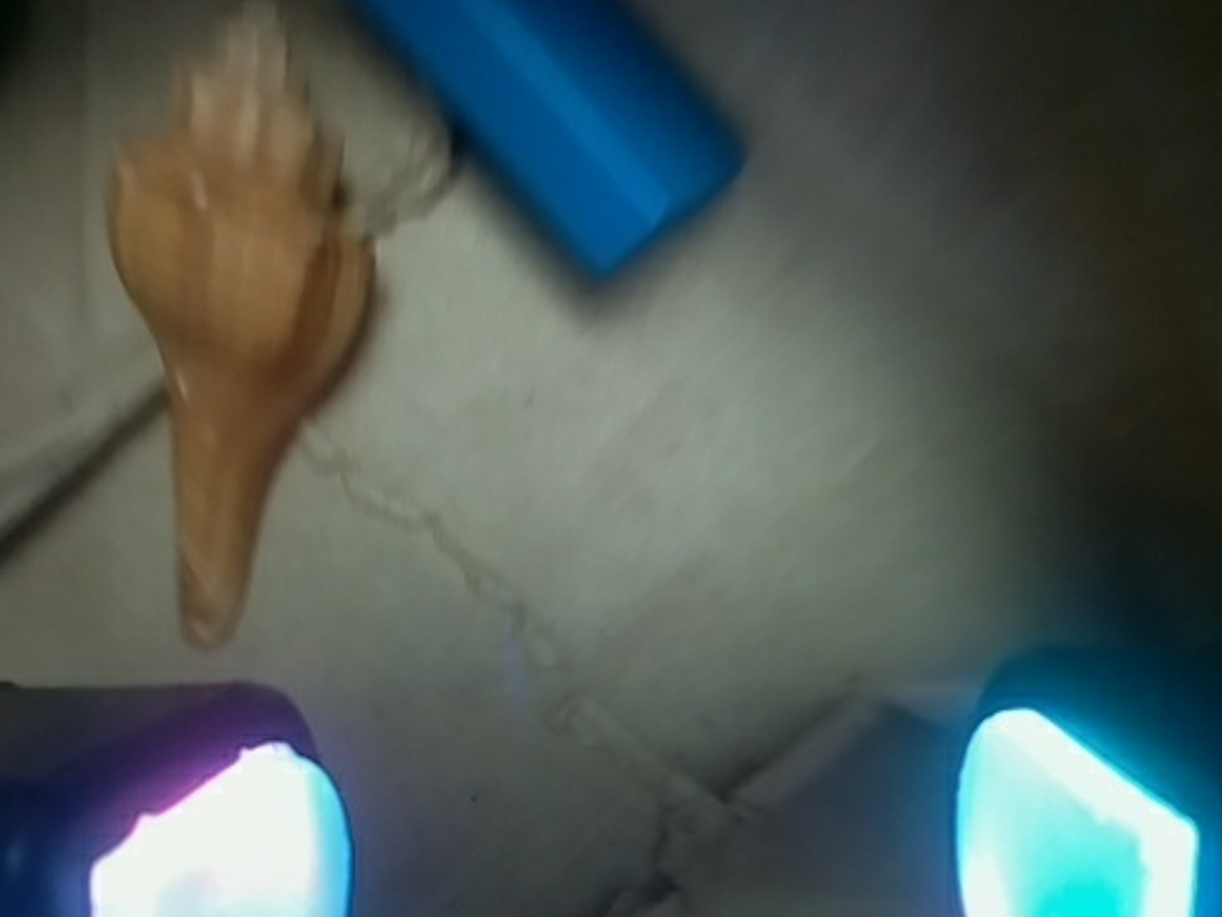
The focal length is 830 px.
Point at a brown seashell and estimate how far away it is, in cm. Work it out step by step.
Location: (245, 268)
Endpoints: (157, 340), (372, 299)
Size in the image = √((372 − 157)² + (340 − 299)²) = 219 px
Physical size ≈ 2.8 cm
Distance = focal length × physical size ÷ size in the image = 830 × 2.8 ÷ 219 = 10.6 cm
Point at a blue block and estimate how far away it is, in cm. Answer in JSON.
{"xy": [558, 84], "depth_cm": 10.2}
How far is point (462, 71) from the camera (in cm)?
10.5
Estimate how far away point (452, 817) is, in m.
0.124
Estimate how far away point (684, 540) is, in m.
0.130
